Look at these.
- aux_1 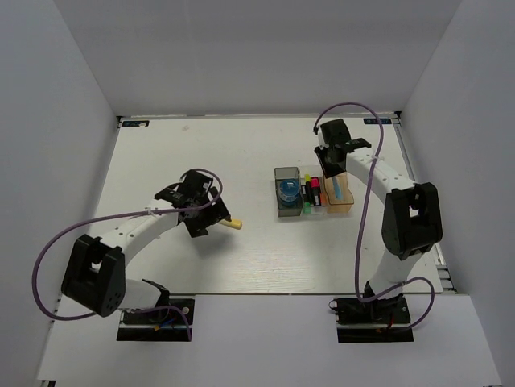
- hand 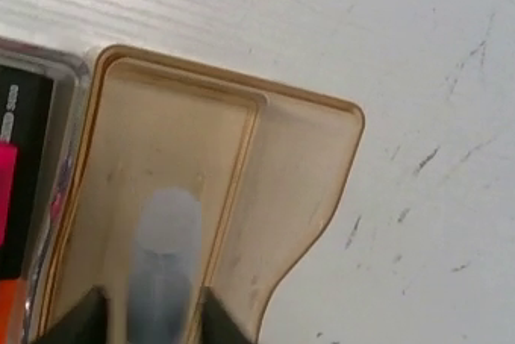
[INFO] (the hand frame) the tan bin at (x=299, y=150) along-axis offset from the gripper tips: 4 inches
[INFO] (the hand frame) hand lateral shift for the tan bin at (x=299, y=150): right: 2 inches
